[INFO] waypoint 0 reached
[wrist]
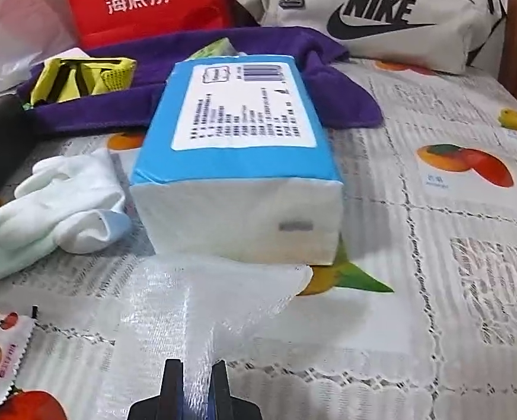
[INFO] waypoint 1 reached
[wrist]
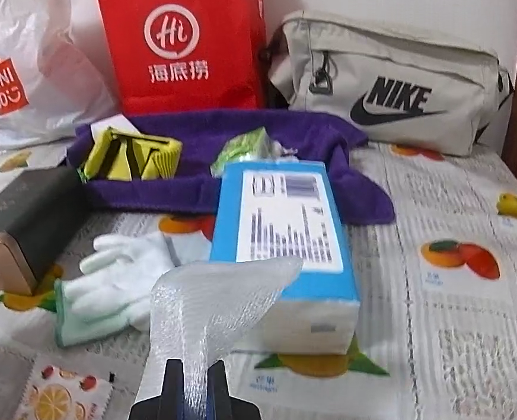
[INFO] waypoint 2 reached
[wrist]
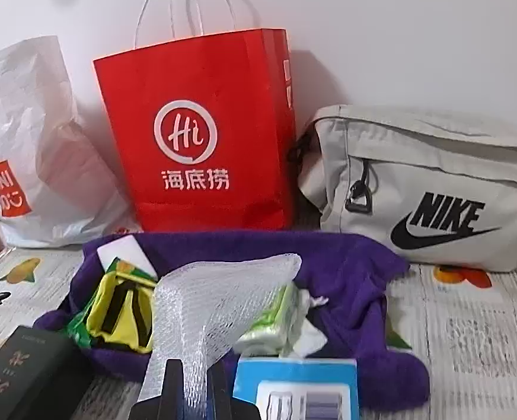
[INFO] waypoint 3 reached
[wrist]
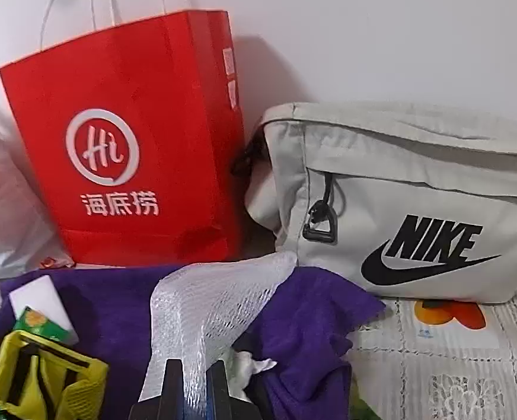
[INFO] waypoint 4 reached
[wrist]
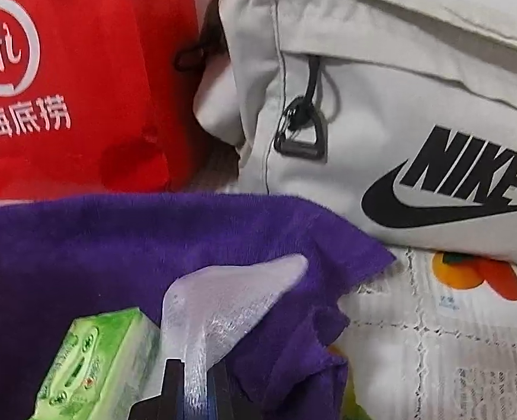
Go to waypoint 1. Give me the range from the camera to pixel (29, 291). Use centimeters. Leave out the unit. 26.2
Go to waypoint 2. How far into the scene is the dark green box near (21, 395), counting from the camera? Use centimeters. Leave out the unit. 21.3
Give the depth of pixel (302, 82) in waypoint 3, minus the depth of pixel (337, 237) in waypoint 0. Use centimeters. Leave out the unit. 24.6
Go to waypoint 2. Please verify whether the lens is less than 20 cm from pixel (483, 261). no
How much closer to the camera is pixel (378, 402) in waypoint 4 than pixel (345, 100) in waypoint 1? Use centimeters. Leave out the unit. 32.3
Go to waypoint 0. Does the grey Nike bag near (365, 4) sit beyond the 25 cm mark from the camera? yes
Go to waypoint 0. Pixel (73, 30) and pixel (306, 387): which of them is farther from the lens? pixel (73, 30)
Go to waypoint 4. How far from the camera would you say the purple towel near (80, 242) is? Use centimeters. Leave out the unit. 24.3
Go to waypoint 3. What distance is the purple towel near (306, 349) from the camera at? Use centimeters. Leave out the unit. 28.1
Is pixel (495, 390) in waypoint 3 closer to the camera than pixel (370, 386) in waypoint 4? no
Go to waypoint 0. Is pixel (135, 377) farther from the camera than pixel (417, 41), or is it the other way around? pixel (417, 41)
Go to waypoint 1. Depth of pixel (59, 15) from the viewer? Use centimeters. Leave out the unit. 45.8
